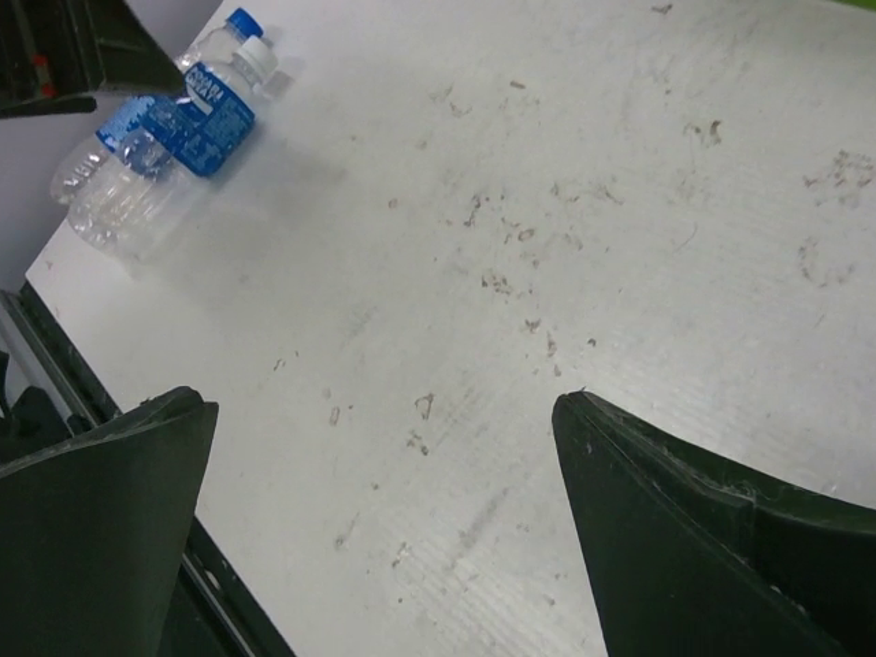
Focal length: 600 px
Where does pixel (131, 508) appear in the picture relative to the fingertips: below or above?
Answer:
below
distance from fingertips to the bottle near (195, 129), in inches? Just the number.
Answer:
15.4
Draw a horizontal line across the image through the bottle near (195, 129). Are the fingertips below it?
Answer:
yes
